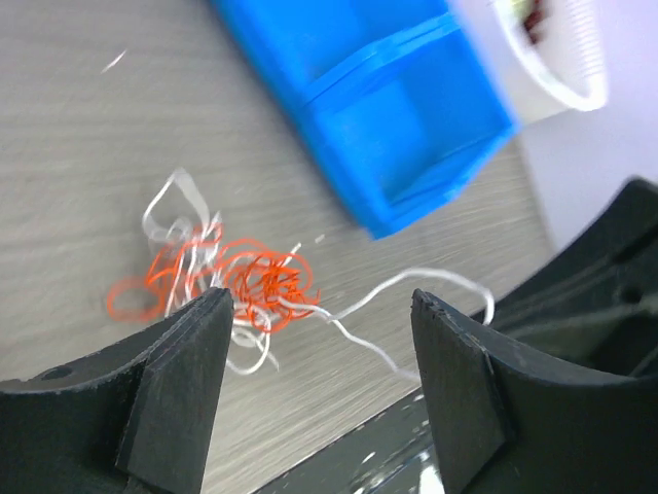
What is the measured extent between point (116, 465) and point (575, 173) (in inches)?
32.58

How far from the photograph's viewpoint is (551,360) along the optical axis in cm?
8.2

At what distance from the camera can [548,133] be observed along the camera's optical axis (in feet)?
2.427

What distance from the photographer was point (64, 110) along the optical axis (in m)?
0.301

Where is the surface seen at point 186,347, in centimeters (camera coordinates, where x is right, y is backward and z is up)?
(-3.6, -10.0, -2.4)

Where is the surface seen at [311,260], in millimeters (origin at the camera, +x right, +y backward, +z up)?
(-19, -405, -12)

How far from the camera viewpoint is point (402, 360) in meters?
0.447

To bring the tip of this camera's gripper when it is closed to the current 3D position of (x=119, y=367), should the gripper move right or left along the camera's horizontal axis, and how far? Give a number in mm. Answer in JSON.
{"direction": "left", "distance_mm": 36}

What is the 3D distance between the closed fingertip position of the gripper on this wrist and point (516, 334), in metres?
0.078

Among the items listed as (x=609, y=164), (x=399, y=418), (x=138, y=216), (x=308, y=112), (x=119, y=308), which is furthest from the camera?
(x=609, y=164)

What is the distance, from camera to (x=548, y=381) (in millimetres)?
64

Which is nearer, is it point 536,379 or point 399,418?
point 536,379

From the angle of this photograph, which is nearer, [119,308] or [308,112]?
[119,308]

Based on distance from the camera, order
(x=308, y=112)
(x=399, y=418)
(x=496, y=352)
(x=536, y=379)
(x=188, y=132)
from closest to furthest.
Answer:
(x=536, y=379) → (x=496, y=352) → (x=188, y=132) → (x=308, y=112) → (x=399, y=418)

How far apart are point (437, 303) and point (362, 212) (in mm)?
295

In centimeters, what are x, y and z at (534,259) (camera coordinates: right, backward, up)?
(34.1, -67.2, -1.8)

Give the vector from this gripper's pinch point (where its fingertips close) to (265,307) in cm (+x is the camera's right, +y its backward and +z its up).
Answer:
(-5.4, -21.3, -3.4)

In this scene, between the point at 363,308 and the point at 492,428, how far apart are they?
0.355 metres

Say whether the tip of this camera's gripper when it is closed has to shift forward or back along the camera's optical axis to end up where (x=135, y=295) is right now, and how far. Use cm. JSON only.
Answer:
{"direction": "forward", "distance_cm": 15.3}

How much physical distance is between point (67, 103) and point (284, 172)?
0.189 metres

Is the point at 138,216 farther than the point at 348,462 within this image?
No

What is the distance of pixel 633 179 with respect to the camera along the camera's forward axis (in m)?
0.178

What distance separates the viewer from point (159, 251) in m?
0.320

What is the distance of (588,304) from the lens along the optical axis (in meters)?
0.157

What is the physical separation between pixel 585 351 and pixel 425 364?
86mm

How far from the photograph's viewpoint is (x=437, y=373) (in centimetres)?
11.6

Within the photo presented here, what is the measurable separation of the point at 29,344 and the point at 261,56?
0.306m
